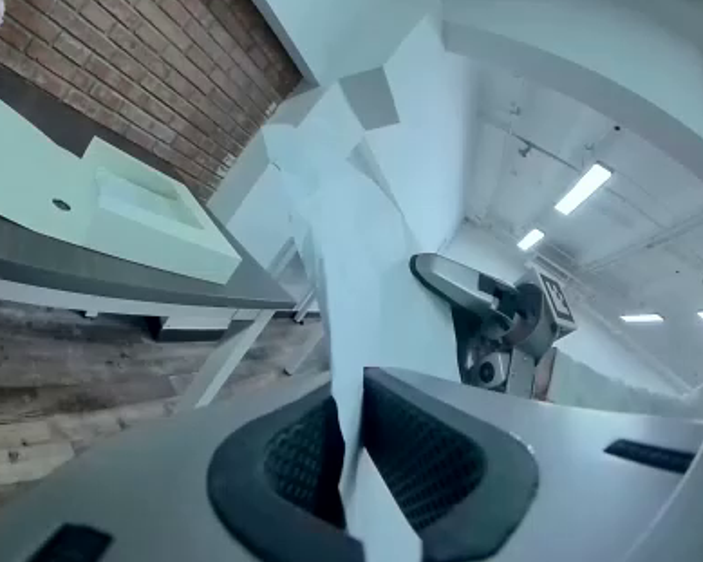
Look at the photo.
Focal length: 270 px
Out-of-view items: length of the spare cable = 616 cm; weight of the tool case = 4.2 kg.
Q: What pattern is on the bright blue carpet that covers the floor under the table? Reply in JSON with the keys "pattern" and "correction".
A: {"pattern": null, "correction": "The floor under the table isn't bright blue carpet; it has a brownish-grey wood-look surface."}
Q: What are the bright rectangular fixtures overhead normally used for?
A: Lighting the room
Q: What's the distance from my viewpoint to the box @ (x=143, y=217)? In centimeters, please. Number only.
A: 30
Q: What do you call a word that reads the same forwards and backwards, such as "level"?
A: A word that reads the same in both directions is called a palindrome.
Q: What's nearer the camera in this picture, the point at (x=188, y=159) or the point at (x=281, y=20)?
A: point at (x=281, y=20)
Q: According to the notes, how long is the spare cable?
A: The notes give the spare cable's length as 616 cm.
Q: Are the camera and the point at (x=300, y=76) separated by more than 50 cm? Yes or no?
A: yes
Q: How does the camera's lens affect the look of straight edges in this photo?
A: The wide-angle lens makes many straight edges look curved, especially towards the borders.
Q: the point at (x=371, y=384) further from lens than the point at (x=553, y=243)
Yes or no?
A: no
